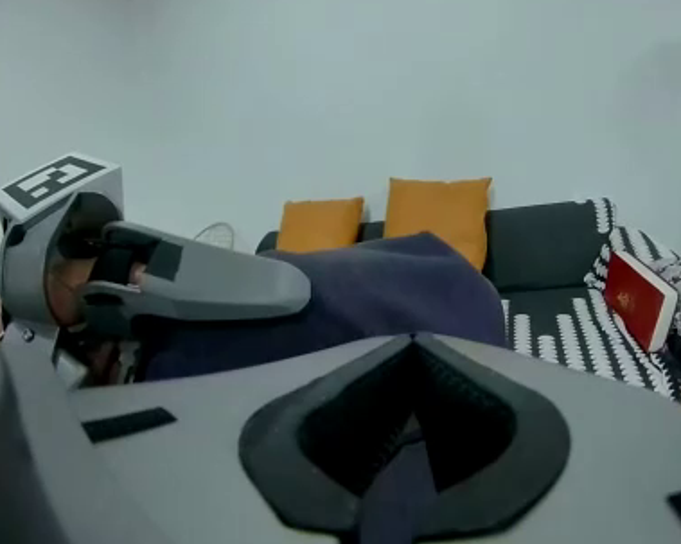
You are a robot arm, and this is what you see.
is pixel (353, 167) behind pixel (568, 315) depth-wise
yes
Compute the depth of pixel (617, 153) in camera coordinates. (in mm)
577
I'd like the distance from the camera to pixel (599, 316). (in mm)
597
